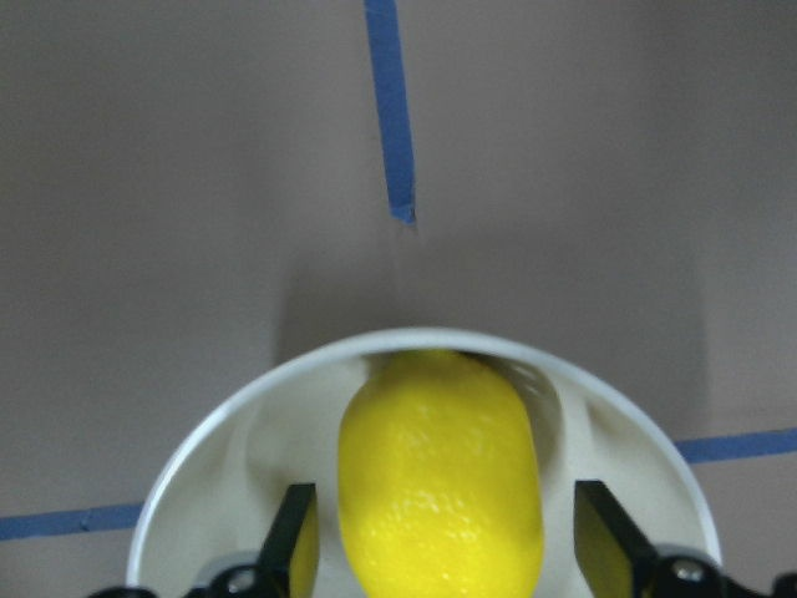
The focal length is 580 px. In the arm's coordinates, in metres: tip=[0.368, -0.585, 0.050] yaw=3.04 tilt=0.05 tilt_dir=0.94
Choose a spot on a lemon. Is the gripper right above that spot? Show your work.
Lemon: at (438, 474)
Spot straight below the gripper: (443, 507)
Error right in the image ≈ -0.001 m
Error up in the image ≈ 0.013 m
Image right, in the arm's axes = (cos(yaw), sin(yaw)) = (cos(3.04), sin(3.04)) = (-0.995, 0.101)
Image up, in the arm's axes = (-sin(yaw), cos(yaw)) = (-0.101, -0.995)
Move = error right × image right + error up × image up = -0.001 × (-0.995, 0.101) + 0.013 × (-0.101, -0.995) = (0.000, -0.013) m
Target = tip + move = (0.368, -0.585) + (0.000, -0.013) = (0.368, -0.598) m
Distance to move = √(0.000² + (-0.013)²) = 0.013 m
Lined up (within 0.02 m)? 0.013 < 0.02, so yes
